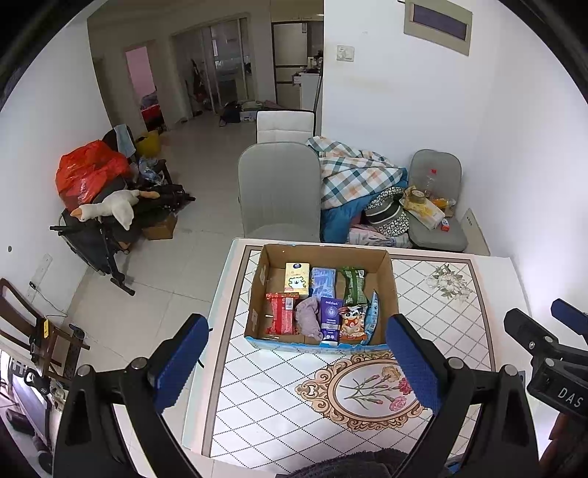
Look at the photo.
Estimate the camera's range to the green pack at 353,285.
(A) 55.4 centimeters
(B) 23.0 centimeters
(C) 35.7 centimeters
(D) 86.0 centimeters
A
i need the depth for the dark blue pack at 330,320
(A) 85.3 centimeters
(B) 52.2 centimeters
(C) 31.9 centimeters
B
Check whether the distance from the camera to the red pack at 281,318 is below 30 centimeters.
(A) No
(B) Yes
A
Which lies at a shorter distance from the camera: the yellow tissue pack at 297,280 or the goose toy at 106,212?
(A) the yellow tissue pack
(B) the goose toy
A
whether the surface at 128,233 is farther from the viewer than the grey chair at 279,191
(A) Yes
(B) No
A
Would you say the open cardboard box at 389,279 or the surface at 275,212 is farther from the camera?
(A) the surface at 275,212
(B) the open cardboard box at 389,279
A
